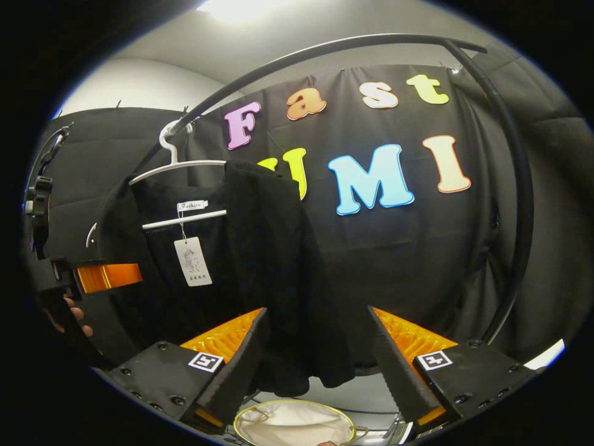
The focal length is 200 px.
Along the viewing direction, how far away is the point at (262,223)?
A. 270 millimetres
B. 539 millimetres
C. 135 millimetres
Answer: A
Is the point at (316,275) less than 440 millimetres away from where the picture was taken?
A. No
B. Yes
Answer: B
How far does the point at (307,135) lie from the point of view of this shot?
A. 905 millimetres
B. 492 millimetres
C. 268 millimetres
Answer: A
